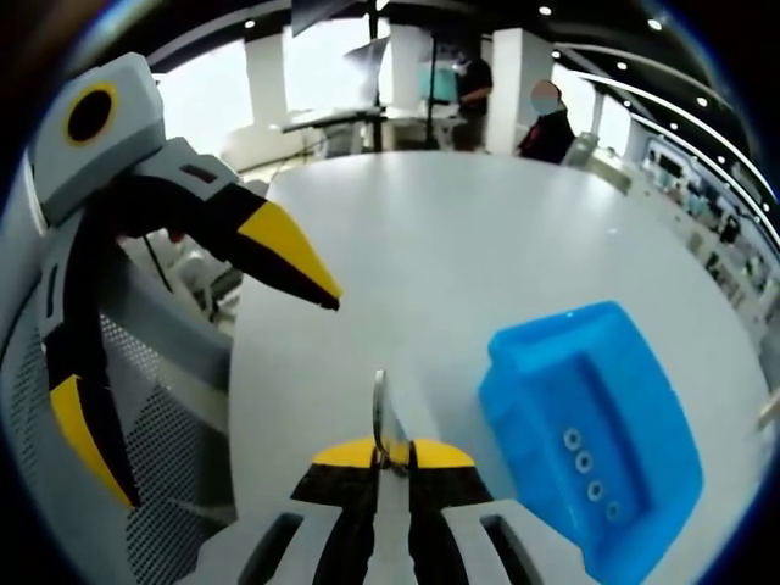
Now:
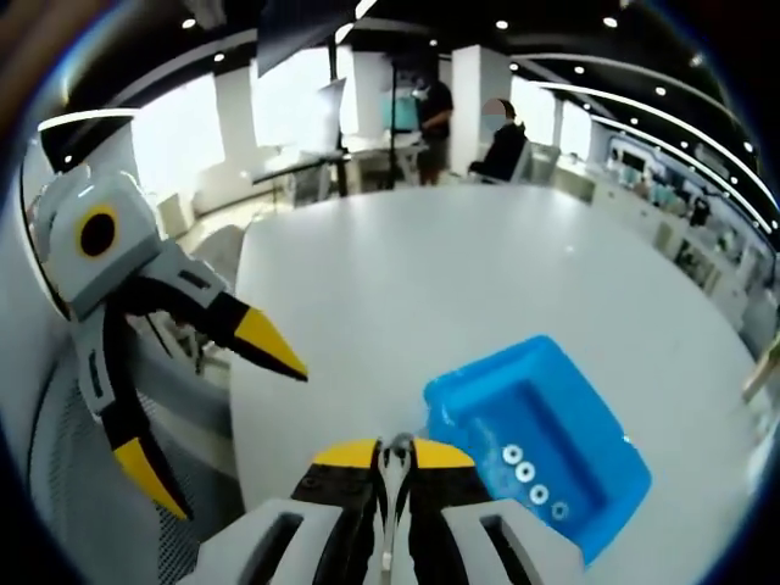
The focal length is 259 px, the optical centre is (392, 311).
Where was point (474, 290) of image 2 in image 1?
[526, 251]
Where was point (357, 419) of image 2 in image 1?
[390, 381]
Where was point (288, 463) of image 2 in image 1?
[294, 432]
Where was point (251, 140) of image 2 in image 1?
[282, 104]
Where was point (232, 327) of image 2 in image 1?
[236, 223]
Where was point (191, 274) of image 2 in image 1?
[197, 168]
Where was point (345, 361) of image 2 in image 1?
[379, 309]
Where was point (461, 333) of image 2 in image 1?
[514, 293]
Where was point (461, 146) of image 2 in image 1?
[497, 126]
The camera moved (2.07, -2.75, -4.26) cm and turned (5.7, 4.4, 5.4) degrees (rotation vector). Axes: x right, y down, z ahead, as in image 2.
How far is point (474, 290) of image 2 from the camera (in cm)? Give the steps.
Same point in image 1: (526, 251)
Lens distortion: too large to triangulate
Depth by eye ≈ 32.7 cm
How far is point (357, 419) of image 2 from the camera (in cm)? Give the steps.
Same point in image 1: (390, 381)
Lens distortion: too large to triangulate
Depth by eye ≈ 20.0 cm
